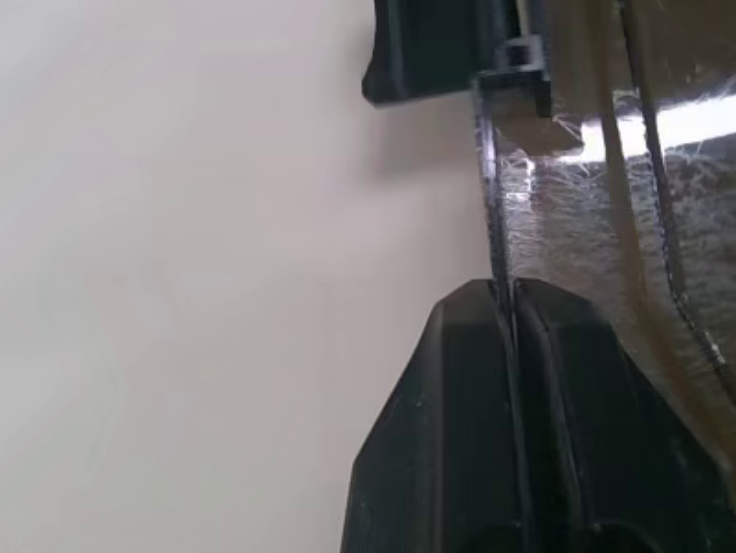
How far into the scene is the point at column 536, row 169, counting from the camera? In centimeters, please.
11.4 cm
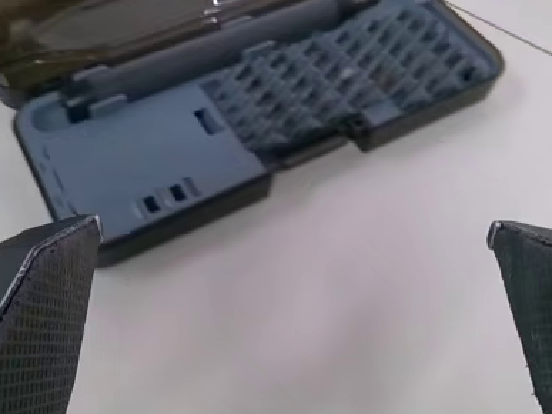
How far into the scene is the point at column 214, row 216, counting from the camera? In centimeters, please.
21.9 cm
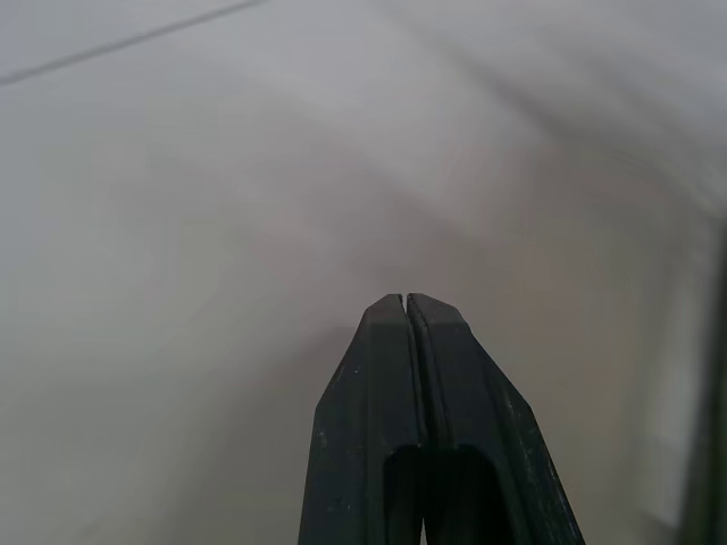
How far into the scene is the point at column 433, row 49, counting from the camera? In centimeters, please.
19.2 cm
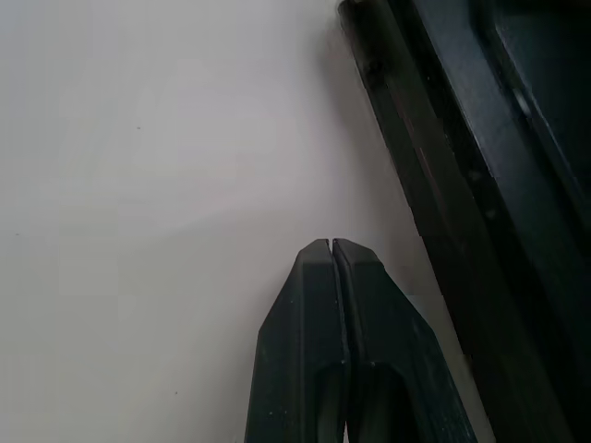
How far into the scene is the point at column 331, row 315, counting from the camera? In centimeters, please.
6.5 cm
